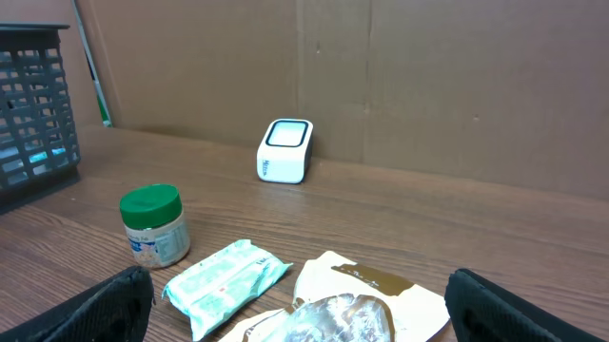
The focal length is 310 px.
(1) How far from the camera would you say the spot at [27, 147] is in inches?
Solution: 21.1
(2) So how far is the spot at [27, 147] from the spot at [173, 311] in inches?
Solution: 17.7
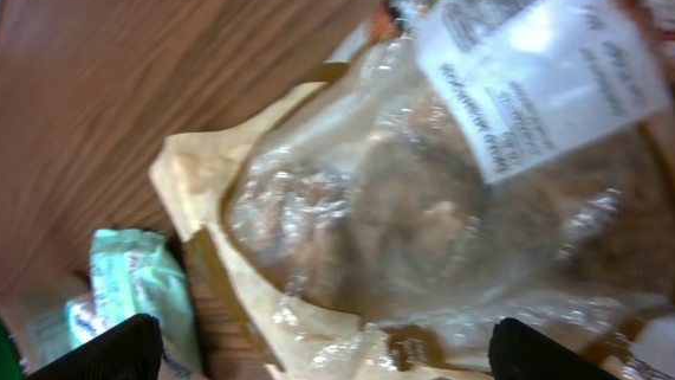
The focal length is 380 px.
(3) How far from the camera would you say the spot at [25, 156] is in inches?
Solution: 12.4
(4) So how far is the spot at [119, 46] from the spot at [579, 149] in inches?
Solution: 8.9
